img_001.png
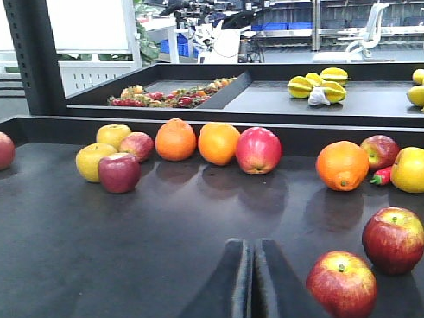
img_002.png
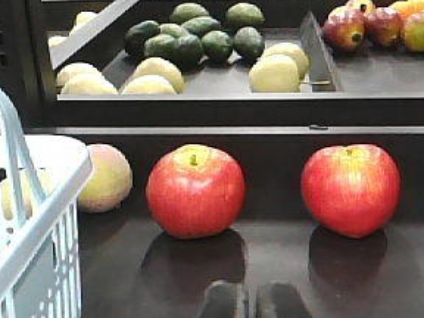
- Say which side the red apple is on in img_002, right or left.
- right
